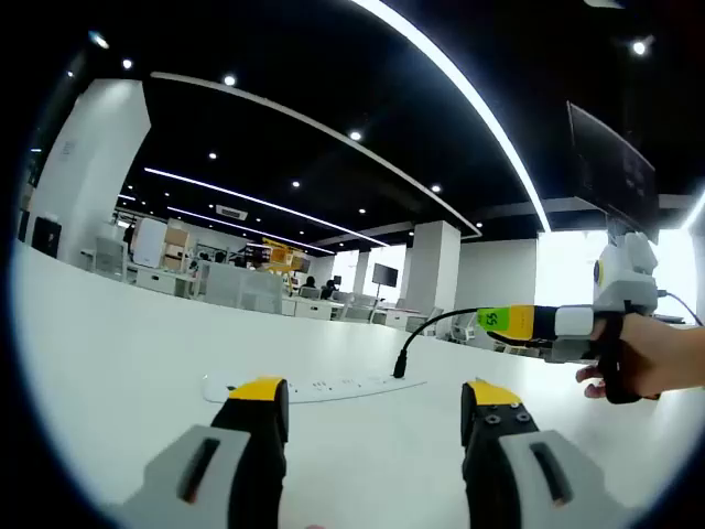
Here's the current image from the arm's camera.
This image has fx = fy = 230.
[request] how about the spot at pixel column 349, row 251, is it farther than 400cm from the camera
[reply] Yes
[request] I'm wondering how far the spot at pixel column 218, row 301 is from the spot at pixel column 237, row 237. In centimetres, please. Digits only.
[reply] 590
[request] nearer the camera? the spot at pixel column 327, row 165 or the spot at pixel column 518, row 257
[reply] spot at pixel column 327, row 165
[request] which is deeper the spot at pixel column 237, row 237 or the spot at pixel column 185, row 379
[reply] spot at pixel column 237, row 237
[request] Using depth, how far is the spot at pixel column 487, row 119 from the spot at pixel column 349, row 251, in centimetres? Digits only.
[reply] 535
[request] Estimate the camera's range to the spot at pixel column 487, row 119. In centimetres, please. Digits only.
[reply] 155
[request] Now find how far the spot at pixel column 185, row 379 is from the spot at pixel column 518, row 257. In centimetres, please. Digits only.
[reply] 535
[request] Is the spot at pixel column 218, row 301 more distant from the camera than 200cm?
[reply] No
